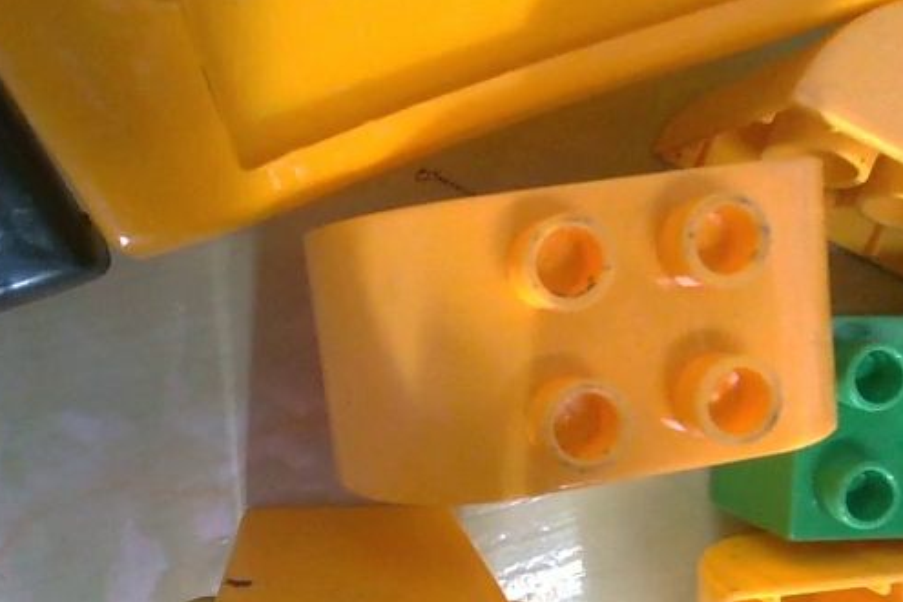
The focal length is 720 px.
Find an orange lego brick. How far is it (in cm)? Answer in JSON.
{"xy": [526, 343], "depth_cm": 7.1}
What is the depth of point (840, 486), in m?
0.09
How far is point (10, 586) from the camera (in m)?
0.11
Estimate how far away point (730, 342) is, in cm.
7.3
